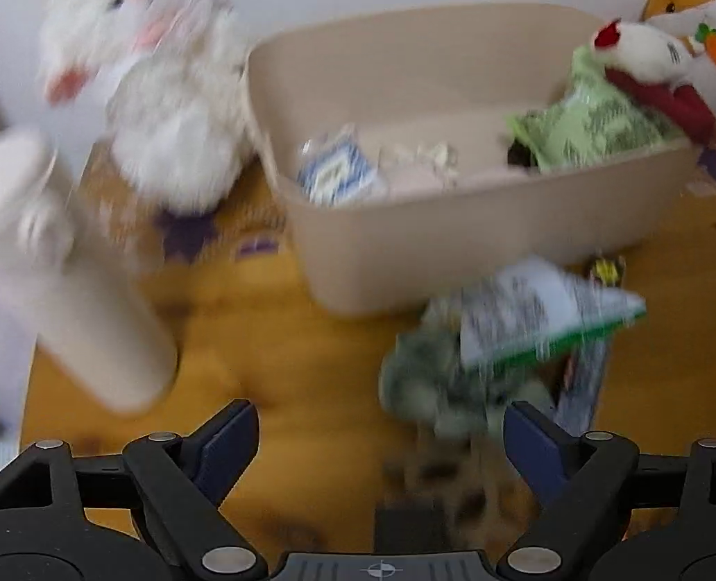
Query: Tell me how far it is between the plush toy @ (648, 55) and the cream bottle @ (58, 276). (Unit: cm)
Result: Roughly 32.9 centimetres in a straight line.
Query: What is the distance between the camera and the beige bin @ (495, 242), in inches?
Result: I'd say 10.4 inches.
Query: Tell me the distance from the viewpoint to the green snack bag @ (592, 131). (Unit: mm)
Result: That's 293 millimetres.
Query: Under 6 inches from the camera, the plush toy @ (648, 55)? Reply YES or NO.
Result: NO.
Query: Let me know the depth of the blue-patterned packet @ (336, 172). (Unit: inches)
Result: Maybe 12.3 inches.
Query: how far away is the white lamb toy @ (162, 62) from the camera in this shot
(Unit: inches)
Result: 11.5 inches.
